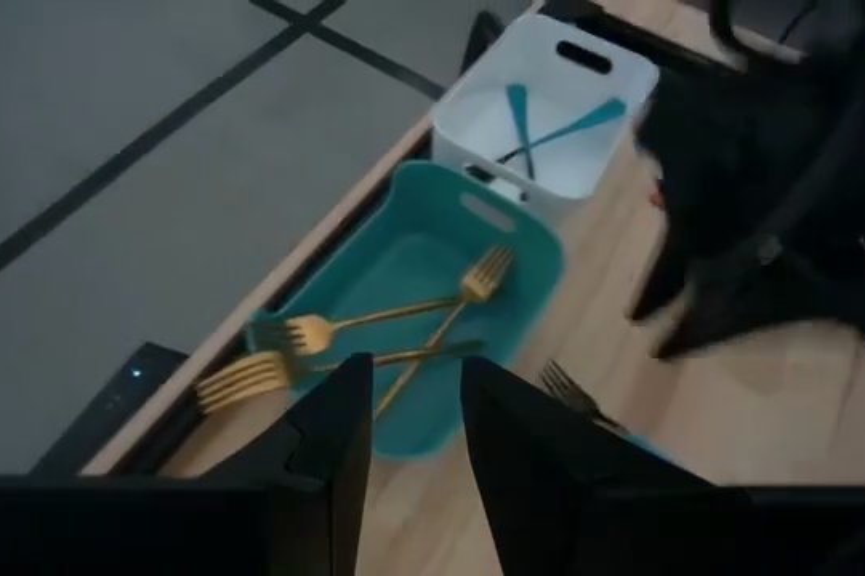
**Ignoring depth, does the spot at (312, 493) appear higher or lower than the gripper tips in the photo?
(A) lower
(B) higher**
A

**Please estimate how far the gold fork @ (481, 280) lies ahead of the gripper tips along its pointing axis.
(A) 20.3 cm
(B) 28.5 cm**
B

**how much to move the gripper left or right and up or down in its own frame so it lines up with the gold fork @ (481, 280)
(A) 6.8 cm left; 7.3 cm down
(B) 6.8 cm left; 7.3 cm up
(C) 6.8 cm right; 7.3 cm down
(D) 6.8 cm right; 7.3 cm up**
C

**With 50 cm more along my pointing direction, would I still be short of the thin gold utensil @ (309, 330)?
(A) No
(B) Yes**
A

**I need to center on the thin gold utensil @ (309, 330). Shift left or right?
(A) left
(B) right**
A

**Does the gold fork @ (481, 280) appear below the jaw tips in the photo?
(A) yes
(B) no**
B

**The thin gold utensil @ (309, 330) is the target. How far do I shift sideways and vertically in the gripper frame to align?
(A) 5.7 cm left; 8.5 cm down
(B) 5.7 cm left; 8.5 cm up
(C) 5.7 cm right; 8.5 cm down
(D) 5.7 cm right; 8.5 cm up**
A

